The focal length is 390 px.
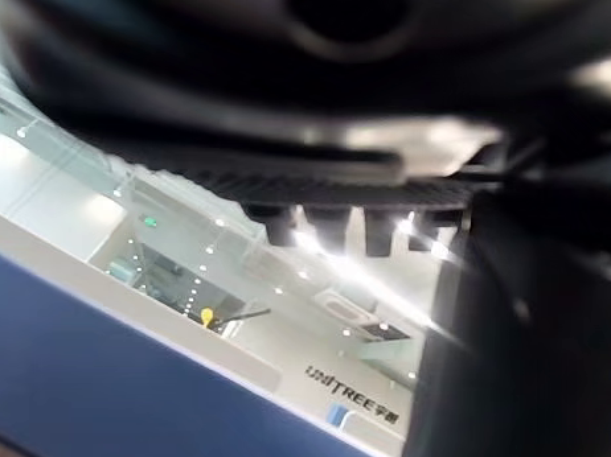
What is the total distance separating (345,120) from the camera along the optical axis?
0.056 m

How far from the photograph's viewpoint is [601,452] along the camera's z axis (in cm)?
4.4

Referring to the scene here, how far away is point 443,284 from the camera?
67 millimetres

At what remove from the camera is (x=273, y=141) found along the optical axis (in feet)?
0.195

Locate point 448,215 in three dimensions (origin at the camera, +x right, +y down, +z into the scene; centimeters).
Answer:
(3.0, -0.3, 8.0)

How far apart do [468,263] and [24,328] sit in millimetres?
172

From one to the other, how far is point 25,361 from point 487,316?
0.563ft

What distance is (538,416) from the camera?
4.8 centimetres

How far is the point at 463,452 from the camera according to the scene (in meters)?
0.057

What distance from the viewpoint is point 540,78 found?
0.048 m

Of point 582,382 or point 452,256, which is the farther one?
point 452,256

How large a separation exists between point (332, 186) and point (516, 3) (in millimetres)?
36

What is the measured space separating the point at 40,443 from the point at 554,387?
16.7cm

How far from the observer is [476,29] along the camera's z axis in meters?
0.047

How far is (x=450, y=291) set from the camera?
0.065m

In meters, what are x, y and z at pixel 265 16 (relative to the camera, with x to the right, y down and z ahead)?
(-0.004, -0.024, 0.049)

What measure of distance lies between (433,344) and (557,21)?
51 millimetres

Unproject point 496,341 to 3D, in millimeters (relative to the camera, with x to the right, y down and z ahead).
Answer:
(28, 17, 53)

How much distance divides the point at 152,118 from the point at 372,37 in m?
0.031
